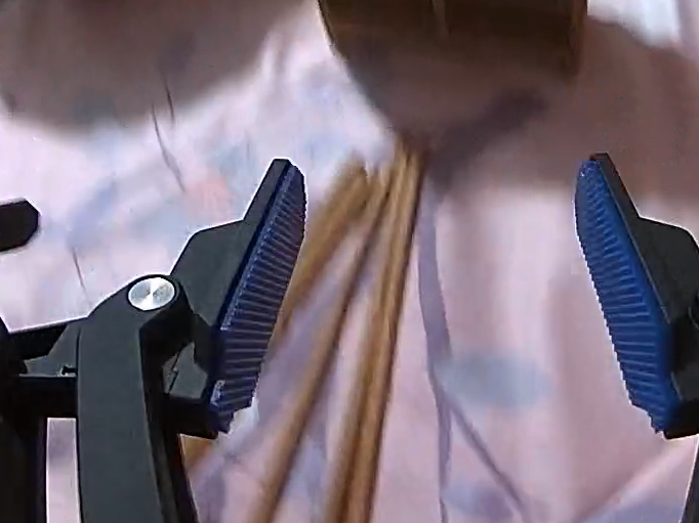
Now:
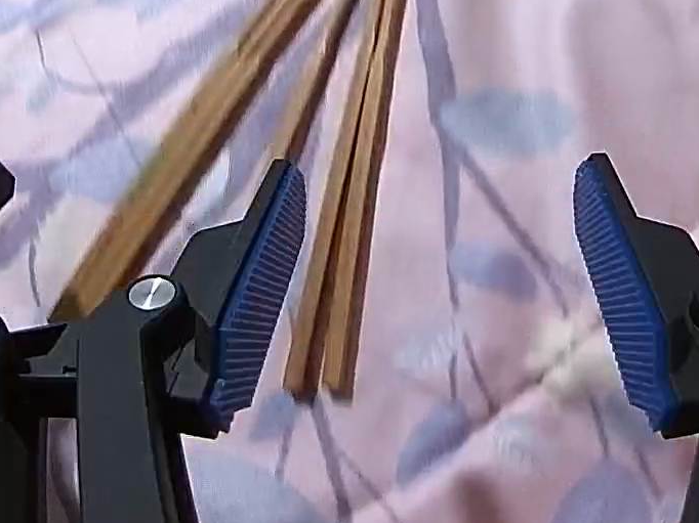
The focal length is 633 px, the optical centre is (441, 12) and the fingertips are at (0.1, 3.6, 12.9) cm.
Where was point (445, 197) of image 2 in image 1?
[439, 443]
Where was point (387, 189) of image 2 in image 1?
[392, 435]
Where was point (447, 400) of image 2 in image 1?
out of view
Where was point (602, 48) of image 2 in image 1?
[580, 316]
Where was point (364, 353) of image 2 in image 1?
out of view
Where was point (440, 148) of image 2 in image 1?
[436, 405]
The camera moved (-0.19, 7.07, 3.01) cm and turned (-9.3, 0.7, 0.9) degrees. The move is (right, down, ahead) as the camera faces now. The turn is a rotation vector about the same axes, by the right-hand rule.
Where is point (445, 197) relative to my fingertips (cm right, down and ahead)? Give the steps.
In image 1: (439, 443)
Lens distortion: too large to triangulate
Depth by eye ~ 19.1 cm
Right of the camera = (x - centre x) * depth / focal length = (445 - 441) * 19.1 / 633 = 0.1 cm
Down from the camera = (y - centre y) * depth / focal length = (197 - 12) * 19.1 / 633 = 5.6 cm
From the fingertips = (right, down, depth) - fingertips = (0.1, 5.6, 19.1) - (0.1, 3.6, 12.9) = (0.0, 2.0, 6.2) cm
Between the fingers? no
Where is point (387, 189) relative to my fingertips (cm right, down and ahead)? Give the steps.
In image 1: (392, 435)
Lens distortion: too large to triangulate
Depth by eye ~ 19.4 cm
Right of the camera ~ -1.7 cm
Down from the camera ~ 5.6 cm
From the fingertips = (right, down, depth) - fingertips = (-1.7, 5.6, 19.4) - (0.1, 3.6, 12.9) = (-1.8, 2.0, 6.5) cm
Between the fingers? no
